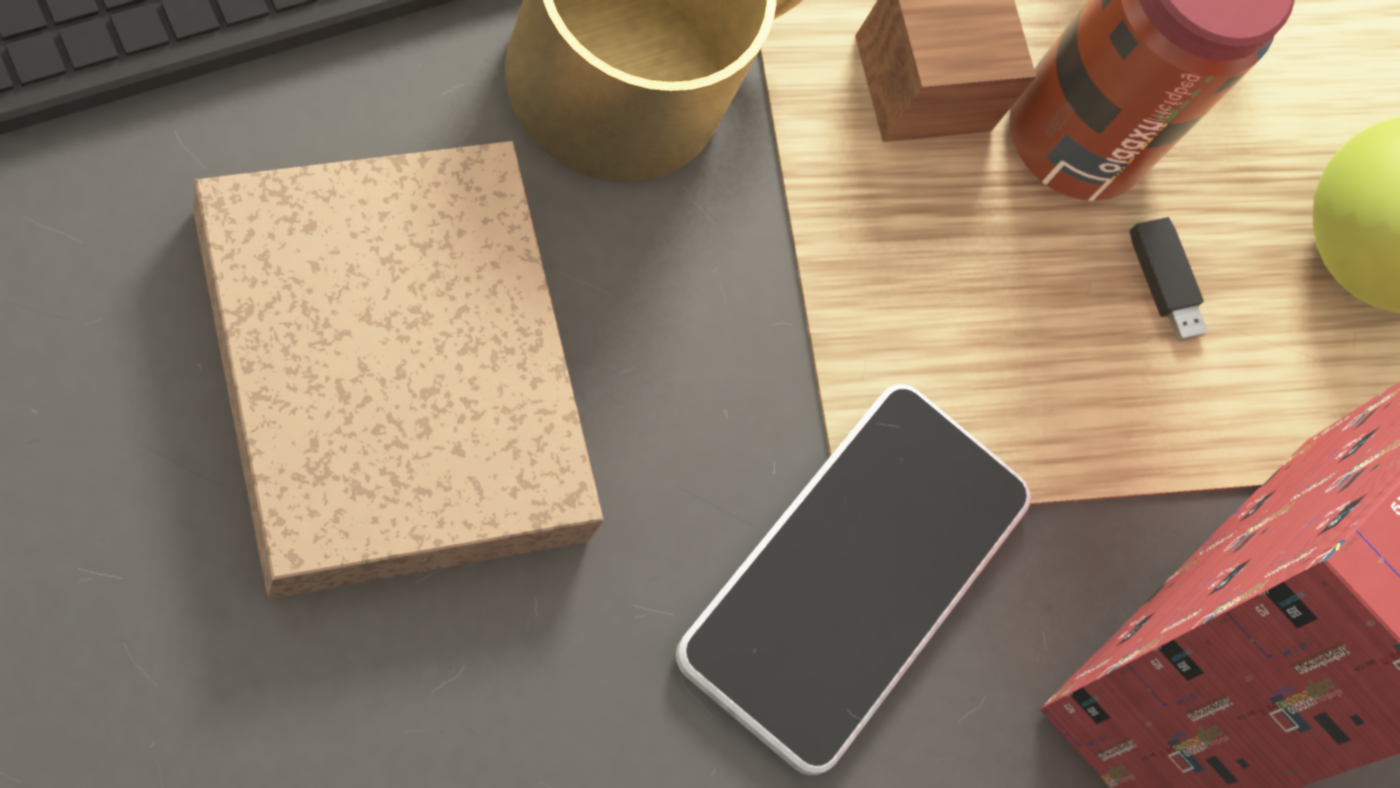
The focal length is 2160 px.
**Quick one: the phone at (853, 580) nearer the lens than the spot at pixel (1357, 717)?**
nope

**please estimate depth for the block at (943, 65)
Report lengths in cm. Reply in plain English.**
The depth is 81.8 centimeters.

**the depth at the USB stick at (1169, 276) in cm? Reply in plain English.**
Close to 85.7 centimeters.

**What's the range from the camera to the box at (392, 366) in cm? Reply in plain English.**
Somewhere near 74.9 centimeters.

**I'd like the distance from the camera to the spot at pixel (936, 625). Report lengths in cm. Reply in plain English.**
That's 78.4 centimeters.

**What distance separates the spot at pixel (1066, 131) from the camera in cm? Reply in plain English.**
82.8 centimeters from the camera.

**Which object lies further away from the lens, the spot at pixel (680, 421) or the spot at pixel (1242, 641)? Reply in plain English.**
The spot at pixel (680, 421) is further.

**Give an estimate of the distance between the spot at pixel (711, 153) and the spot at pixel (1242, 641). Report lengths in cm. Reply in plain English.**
Straight line: 29.5 centimeters.

